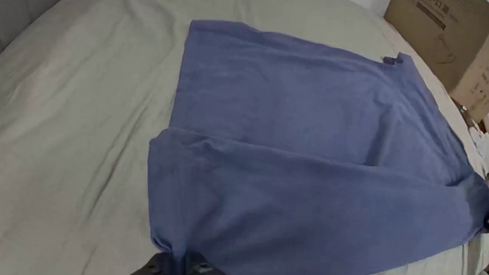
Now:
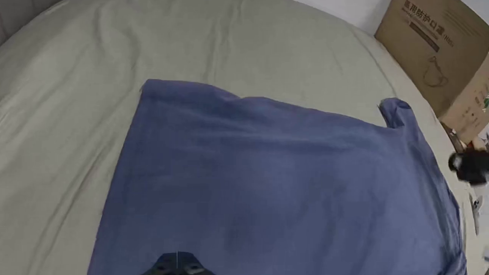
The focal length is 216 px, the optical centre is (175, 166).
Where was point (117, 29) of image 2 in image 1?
[147, 4]
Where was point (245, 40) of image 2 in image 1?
[267, 12]
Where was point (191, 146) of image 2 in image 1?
[237, 89]
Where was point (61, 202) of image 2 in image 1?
[117, 138]
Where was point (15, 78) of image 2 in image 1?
[51, 47]
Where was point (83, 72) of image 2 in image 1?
[122, 37]
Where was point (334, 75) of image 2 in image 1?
[351, 43]
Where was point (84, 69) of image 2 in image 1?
[123, 34]
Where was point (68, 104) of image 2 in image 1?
[112, 61]
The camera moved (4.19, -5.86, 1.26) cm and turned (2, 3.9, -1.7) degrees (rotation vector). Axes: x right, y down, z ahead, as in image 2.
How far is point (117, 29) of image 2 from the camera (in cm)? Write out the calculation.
In image 1: (147, 4)
Lens distortion: too large to triangulate
Estimated depth ≈ 37.7 cm
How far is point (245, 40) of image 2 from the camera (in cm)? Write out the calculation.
In image 1: (267, 12)
Lens distortion: too large to triangulate
Estimated depth ≈ 36.8 cm
